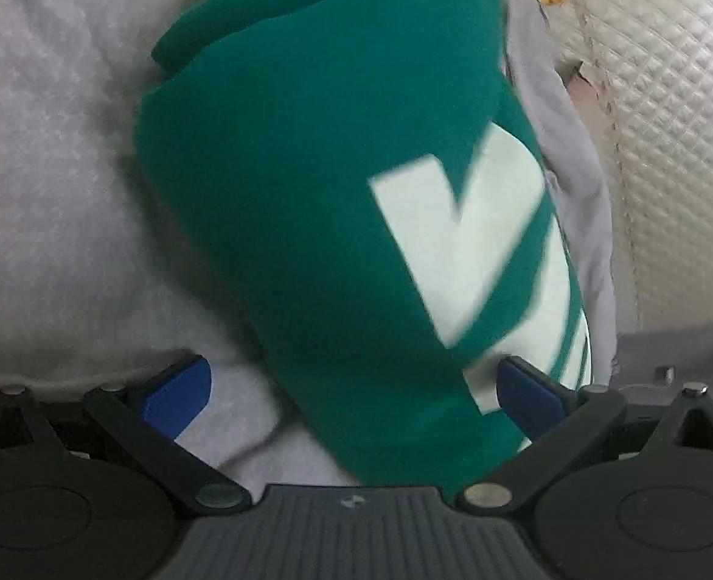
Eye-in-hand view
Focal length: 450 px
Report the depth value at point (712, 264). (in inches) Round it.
about 44 inches
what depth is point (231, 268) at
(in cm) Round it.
about 13 centimeters
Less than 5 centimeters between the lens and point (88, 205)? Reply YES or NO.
NO
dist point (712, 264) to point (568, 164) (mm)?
about 910 millimeters
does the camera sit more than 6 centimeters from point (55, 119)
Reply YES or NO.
YES
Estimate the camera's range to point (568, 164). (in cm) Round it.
about 67 centimeters
